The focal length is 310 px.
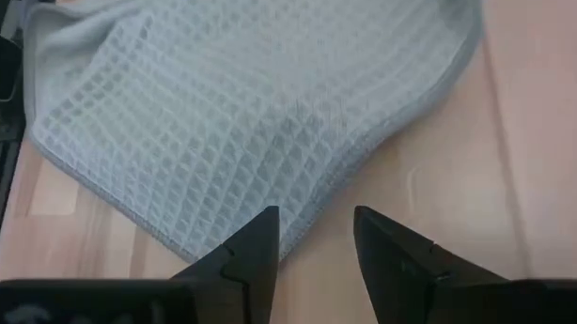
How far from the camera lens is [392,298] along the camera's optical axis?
74mm

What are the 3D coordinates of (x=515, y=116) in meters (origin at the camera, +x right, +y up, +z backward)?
(0.094, 0.019, -0.124)

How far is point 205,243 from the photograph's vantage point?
0.13m

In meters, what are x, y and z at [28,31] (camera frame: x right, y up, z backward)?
(-0.169, 0.085, -0.195)

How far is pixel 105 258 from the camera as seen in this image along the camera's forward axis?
0.16 meters

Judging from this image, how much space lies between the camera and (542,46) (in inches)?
5.03

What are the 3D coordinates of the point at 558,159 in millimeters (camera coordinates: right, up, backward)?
(105, 1, -116)

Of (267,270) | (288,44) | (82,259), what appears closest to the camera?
(267,270)

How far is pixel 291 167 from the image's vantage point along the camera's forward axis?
0.12 meters

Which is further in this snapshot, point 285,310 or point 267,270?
point 285,310

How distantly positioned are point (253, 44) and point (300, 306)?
119mm

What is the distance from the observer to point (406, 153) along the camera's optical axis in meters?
0.13

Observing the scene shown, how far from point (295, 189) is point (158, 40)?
0.11 m

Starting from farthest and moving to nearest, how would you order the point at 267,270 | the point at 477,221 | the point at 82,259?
the point at 82,259 > the point at 477,221 > the point at 267,270

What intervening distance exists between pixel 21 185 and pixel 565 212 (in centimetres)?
28.1

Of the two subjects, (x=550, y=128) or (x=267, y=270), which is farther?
(x=550, y=128)

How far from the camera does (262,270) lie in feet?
0.24

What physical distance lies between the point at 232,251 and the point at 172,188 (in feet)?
0.24

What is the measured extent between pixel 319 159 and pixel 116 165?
3.69 inches

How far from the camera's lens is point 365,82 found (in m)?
0.12

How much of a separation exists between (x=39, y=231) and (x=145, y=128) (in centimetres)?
10.3

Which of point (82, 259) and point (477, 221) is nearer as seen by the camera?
point (477, 221)

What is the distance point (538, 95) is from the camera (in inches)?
4.86
